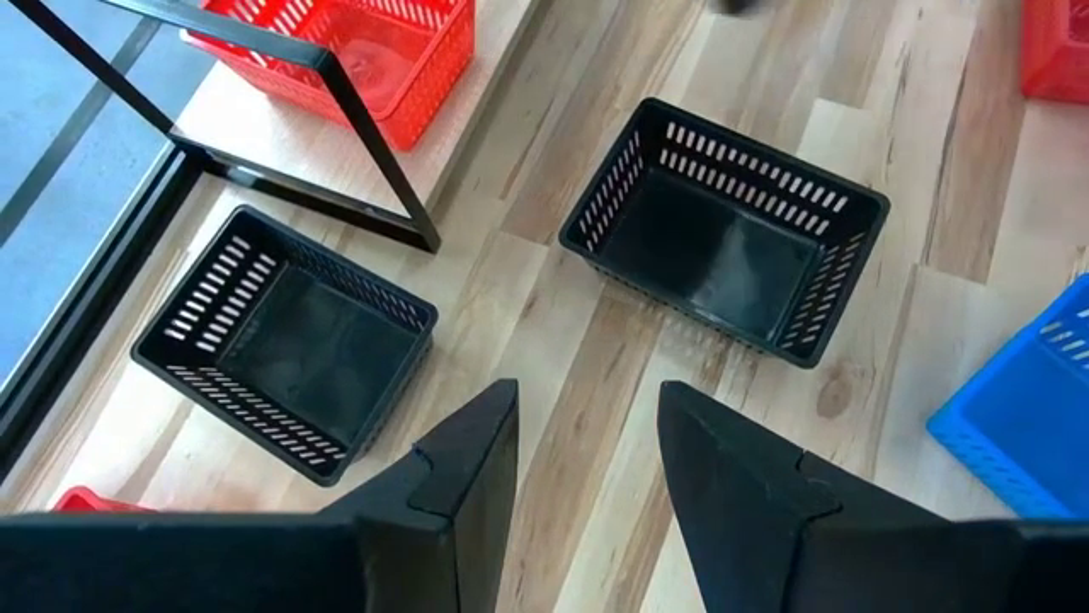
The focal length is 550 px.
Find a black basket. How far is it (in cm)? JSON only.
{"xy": [712, 222], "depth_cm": 37.5}
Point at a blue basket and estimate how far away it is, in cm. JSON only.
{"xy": [1011, 424], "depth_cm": 32.1}
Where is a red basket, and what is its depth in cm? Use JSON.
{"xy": [399, 41], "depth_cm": 40.3}
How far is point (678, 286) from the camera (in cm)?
36.4
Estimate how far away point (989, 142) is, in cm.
37.6
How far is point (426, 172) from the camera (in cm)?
35.7
